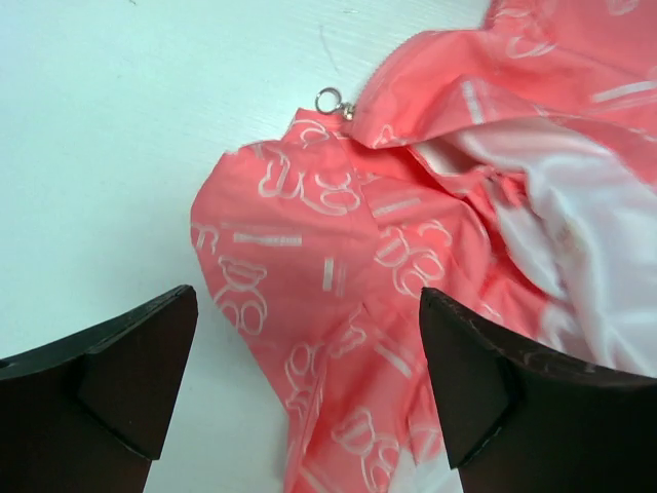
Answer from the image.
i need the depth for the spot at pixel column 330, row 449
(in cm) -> 30.1 cm
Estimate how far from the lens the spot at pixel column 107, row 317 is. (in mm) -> 318 mm
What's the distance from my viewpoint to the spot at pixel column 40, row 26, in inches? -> 11.9 in
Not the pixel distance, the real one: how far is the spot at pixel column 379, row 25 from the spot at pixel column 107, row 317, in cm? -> 31.0 cm
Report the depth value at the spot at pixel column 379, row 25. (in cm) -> 30.4 cm
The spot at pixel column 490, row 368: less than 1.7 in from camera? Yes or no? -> no
